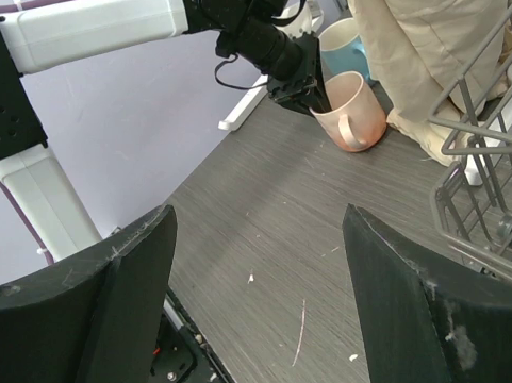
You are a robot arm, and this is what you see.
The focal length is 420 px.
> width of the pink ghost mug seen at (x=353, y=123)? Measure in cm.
8.2
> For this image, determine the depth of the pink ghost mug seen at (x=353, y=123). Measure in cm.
57.3
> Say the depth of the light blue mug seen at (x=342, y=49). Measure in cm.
65.2
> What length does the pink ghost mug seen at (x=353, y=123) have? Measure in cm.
11.6
